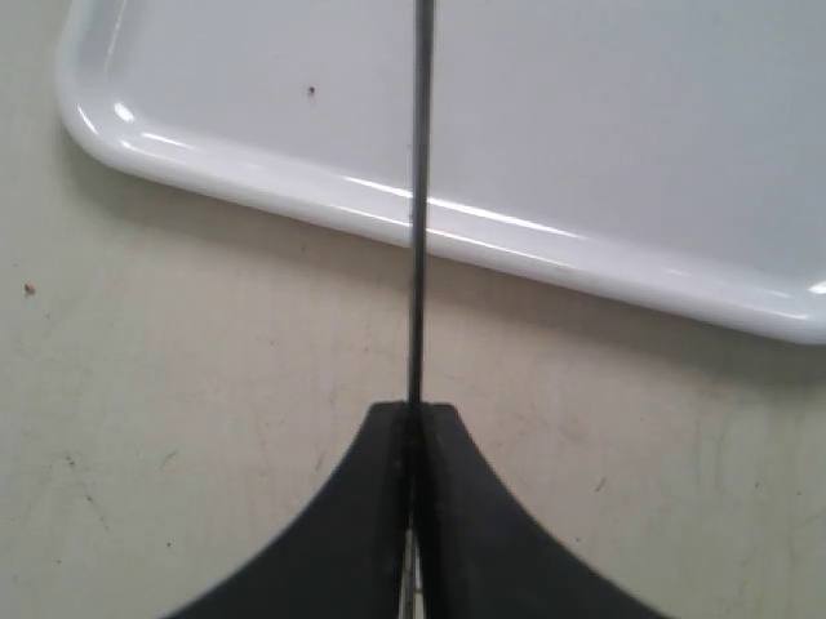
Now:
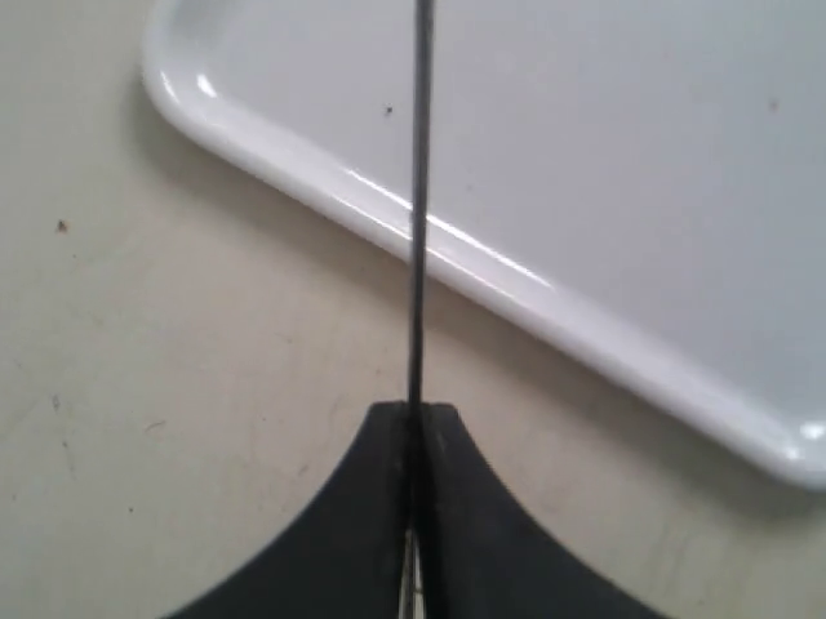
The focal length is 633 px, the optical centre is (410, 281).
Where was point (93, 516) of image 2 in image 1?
[134, 557]
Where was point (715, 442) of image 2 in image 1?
[726, 327]
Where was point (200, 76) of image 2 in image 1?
[117, 105]
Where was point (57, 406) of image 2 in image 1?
[71, 463]
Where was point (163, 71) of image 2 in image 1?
[80, 108]
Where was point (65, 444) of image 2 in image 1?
[88, 496]
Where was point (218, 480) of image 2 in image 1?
[243, 493]
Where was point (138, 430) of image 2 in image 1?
[153, 465]
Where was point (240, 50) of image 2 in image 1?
[148, 71]
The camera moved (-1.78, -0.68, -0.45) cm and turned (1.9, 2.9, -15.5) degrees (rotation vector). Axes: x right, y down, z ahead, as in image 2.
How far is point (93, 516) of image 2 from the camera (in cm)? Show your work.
Match in image 1: (134, 557)
Lens distortion: small
With the camera's turn undone = (134, 557) rotated by (-1.9, -2.9, 15.5) degrees = (21, 498)
Shift in x = 21 − 93 = -72 px
Pixels from centre = 21 − 410 = -389 px
Depth = (focal length × move right − pixels from centre × move ahead) / shift = (633 × (-1.78) − (-389) × (-0.45)) / (-72) = (-1126.74 − 175.05) / (-72) = -1301.79 / (-72) = 18.1 cm
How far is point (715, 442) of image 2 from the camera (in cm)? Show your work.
Match in image 1: (726, 327)
Lens distortion: small
With the camera's turn undone = (726, 327) rotated by (-1.9, -2.9, 15.5) degrees = (663, 424)
Shift in x = 663 − 715 = -52 px
Pixels from centre = 663 − 410 = 253 px
Depth = (focal length × move right − pixels from centre × move ahead) / shift = (633 × (-1.78) − 253 × (-0.45)) / (-52) = (-1126.74 − (-113.85)) / (-52) = -1012.89 / (-52) = 19.5 cm
